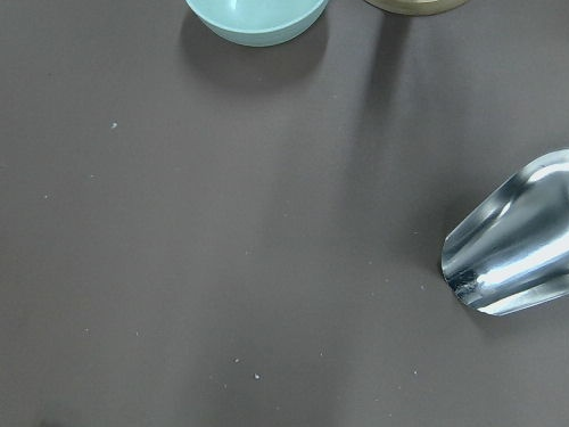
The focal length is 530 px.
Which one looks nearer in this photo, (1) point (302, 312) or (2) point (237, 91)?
(1) point (302, 312)

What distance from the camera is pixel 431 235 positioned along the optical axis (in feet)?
1.369

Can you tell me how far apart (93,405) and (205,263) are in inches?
5.33

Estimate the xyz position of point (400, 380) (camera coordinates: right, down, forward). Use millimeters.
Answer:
(86, 124, 392)

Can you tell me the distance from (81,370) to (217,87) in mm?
260

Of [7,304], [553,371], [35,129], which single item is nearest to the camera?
[553,371]

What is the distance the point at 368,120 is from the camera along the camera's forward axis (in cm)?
44.7

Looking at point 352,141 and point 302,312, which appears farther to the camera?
point 352,141

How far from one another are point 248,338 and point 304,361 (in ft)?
0.151

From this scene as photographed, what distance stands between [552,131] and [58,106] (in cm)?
43.0

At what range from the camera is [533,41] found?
452 mm

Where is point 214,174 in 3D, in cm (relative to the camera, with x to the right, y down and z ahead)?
(-5.9, -3.3, 44.7)

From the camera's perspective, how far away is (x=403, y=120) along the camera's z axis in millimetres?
444

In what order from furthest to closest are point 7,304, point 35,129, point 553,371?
point 35,129
point 7,304
point 553,371

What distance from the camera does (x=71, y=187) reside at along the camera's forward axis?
45.6cm

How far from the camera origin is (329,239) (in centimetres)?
42.4

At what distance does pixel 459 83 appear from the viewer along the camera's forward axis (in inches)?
17.63

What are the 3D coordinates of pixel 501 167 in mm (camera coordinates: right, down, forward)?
(177, -37, 426)

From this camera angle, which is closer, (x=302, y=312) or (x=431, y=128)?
(x=302, y=312)

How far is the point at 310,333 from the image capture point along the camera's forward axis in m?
0.407

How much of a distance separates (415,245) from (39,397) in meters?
0.316

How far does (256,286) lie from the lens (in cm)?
41.9

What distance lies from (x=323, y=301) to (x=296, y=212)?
7.5cm
